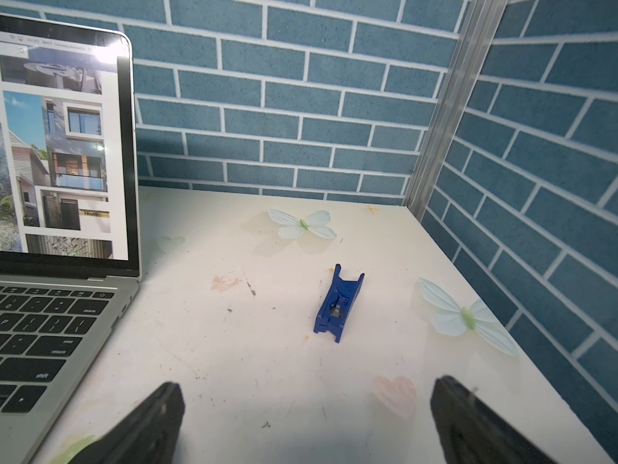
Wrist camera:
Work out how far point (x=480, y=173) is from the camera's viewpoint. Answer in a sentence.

The depth is 0.409m.

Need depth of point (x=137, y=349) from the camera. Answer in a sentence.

That's 0.209m.

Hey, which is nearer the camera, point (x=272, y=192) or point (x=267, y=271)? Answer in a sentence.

Point (x=267, y=271) is the nearer one.

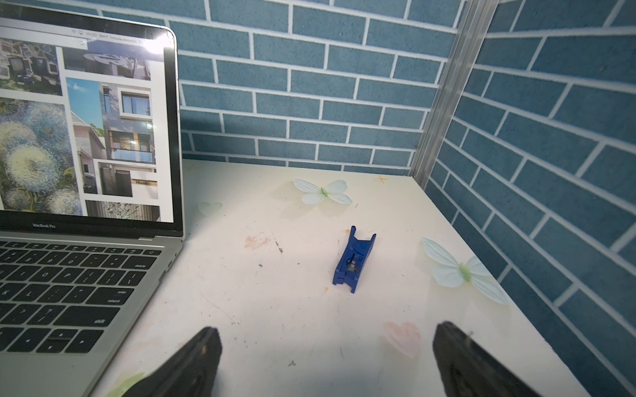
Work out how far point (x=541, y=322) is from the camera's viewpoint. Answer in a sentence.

The depth is 0.278m.

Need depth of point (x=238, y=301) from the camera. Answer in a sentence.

That's 0.223m.

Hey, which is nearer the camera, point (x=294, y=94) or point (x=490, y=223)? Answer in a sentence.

Point (x=490, y=223) is the nearer one.

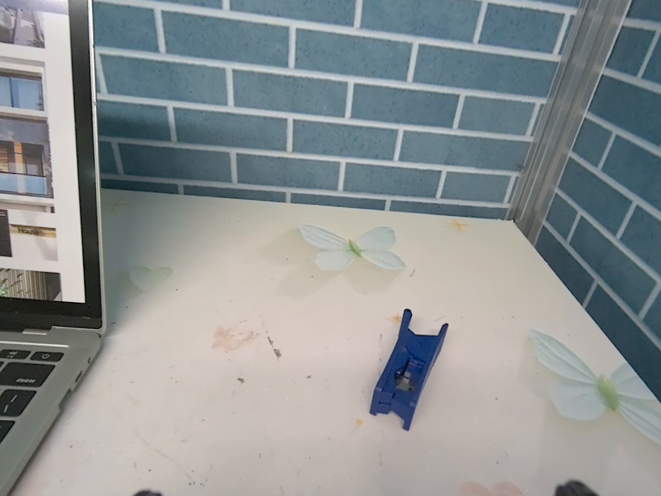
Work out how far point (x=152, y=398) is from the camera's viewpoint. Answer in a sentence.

The depth is 0.243m.

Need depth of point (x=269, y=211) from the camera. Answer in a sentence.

That's 0.457m.

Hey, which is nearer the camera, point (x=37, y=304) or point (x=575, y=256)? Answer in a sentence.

Point (x=37, y=304) is the nearer one.

